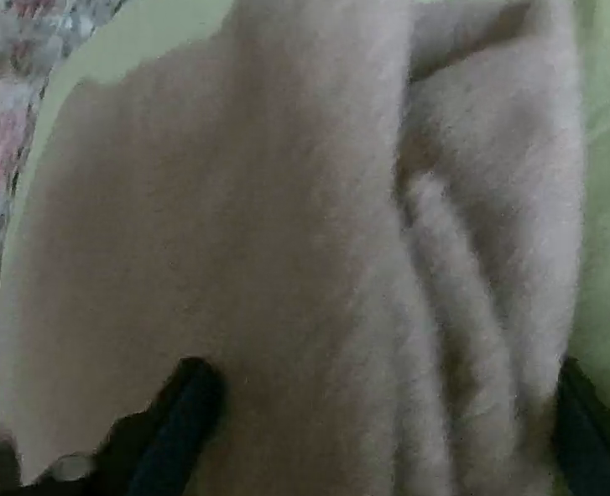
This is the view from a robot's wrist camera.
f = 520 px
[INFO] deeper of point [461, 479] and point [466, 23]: point [466, 23]
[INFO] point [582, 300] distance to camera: 0.102 m
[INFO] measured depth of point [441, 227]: 0.112 m
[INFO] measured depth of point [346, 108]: 0.117 m
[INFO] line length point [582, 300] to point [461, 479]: 0.047 m
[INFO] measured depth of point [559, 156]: 0.104 m
